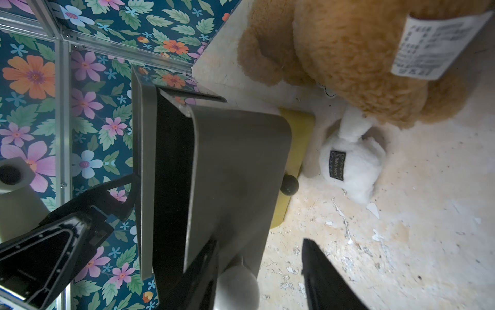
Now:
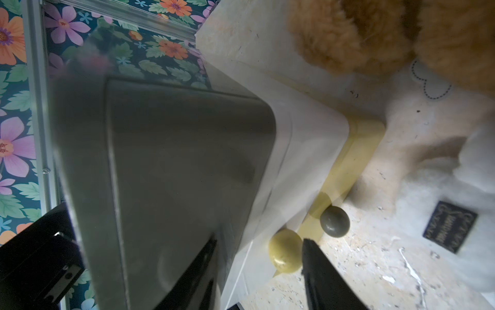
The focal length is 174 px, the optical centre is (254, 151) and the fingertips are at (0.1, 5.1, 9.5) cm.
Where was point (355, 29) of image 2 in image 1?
[271, 62]
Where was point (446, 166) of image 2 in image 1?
[336, 132]
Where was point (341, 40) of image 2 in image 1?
[262, 68]
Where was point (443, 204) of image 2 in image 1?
[332, 152]
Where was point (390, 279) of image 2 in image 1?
[330, 223]
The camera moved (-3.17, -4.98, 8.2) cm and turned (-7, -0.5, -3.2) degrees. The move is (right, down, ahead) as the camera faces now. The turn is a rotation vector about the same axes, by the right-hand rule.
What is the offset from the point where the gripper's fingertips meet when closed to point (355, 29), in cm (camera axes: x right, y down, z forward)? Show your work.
In image 1: (271, 62)
Lens distortion: small
Without the rotation = (271, 62) rotated by (7, 0.5, 3.2) degrees = (280, 34)
Parallax in x = 280 - 355 = -75 px
Pixels from centre = 280 - 254 = 26 px
Depth = (focal length * move right - pixels from centre * move ahead) / parallax = (174 * (-3.17) - 26 * 8.2) / (-75) = (-551.58 - 213.2) / (-75) = -764.78 / (-75) = 10.2 cm
Right of the camera: about 5.9 cm
Down from the camera: about -6.7 cm
Offset = (right, down, depth) - fingertips = (5.9, -6.7, 10.2) - (0.1, 5.1, 9.5) = (5.8, -11.8, 0.7) cm
Would closing now pinch that exact spot? no
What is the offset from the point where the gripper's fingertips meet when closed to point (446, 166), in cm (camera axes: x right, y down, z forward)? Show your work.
In image 1: (336, 132)
Lens distortion: small
Without the rotation = (336, 132) rotated by (7, 0.5, 3.2) degrees = (341, 115)
Parallax in x = 341 - 446 = -105 px
Pixels from centre = 341 - 254 = 87 px
Depth = (focal length * move right - pixels from centre * move ahead) / parallax = (174 * (-3.17) - 87 * 8.2) / (-105) = (-551.58 - 713.4) / (-105) = -1264.98 / (-105) = 12.0 cm
Right of the camera = (x - centre x) * depth / focal length = (446 - 254) * 12.0 / 174 = 13.2 cm
Down from the camera = (y - centre y) * depth / focal length = (166 - 151) * 12.0 / 174 = 1.0 cm
Offset = (right, down, depth) - fingertips = (13.2, 1.0, 12.0) - (0.1, 5.1, 9.5) = (13.1, -4.1, 2.5) cm
Would closing now pinch that exact spot? no
